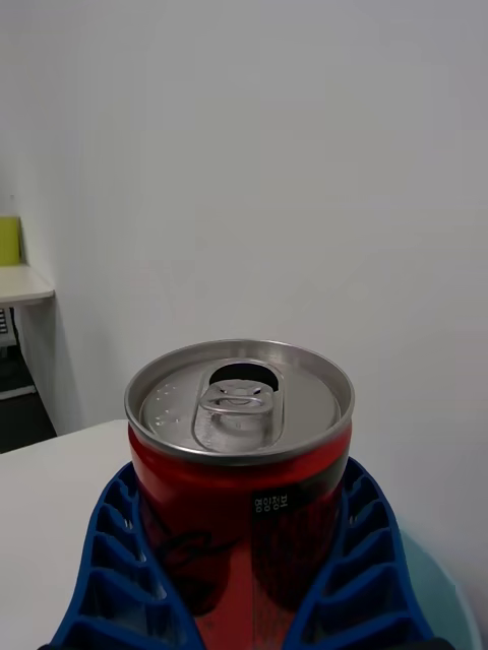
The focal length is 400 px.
The range from the camera to the spot at (390,121) is twenty-six centimetres.
The distance between the camera and the spot at (299,1) comes out to thirty-one centimetres.
The distance between the camera and the spot at (174,30) comes out to forty-seven centimetres.
Between the spot at (393,104) and the spot at (171,69), the object deeper in the scene is the spot at (171,69).
The spot at (124,117) lies at roughly sixty-four centimetres from the camera.
The segment joining the spot at (174,30) and the spot at (299,1) has a length of twenty-three centimetres.
Judging by eye, the spot at (379,385) is thirty-one centimetres from the camera.
